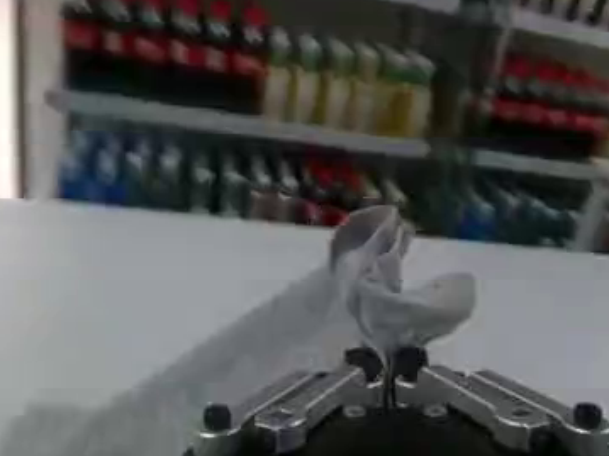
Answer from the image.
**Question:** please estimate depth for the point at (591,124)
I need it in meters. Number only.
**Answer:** 1.483

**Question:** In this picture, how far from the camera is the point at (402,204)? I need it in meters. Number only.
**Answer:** 1.467

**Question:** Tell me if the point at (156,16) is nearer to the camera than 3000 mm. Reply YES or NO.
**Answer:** YES

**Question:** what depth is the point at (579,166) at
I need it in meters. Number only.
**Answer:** 1.462

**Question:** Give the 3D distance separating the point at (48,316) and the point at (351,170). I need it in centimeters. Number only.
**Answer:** 114.7

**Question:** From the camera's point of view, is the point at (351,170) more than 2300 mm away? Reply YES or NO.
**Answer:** NO

